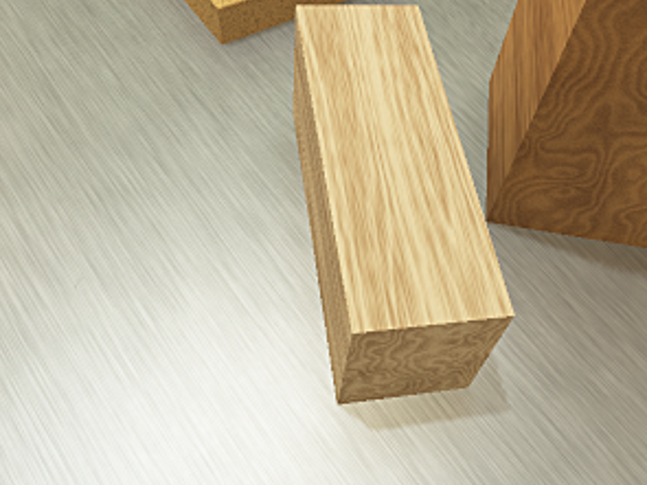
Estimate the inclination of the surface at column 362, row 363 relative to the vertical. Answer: 0°
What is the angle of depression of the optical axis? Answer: 57°
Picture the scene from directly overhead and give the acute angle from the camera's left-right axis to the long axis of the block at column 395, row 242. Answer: 82°
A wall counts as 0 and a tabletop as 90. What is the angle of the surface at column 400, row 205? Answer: 90°
